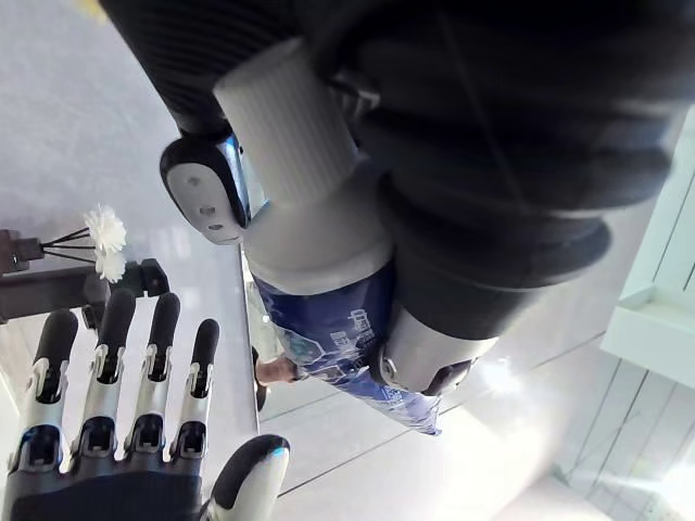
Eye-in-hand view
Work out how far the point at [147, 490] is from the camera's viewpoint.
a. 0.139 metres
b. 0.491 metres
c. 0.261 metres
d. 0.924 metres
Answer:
a. 0.139 metres
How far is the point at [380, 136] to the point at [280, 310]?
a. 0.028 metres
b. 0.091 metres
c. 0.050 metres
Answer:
c. 0.050 metres
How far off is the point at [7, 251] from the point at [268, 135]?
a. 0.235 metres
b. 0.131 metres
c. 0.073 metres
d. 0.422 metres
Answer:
d. 0.422 metres
